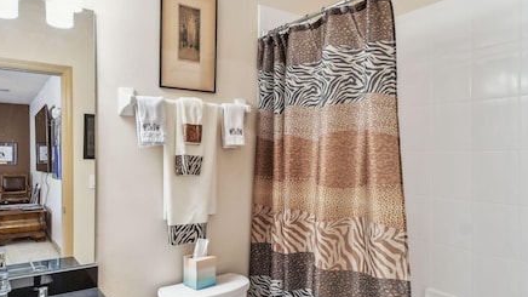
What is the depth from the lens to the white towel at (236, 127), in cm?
181.7
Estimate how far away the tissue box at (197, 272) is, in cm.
169.2
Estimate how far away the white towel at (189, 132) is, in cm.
169.7
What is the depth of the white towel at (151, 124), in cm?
159.2
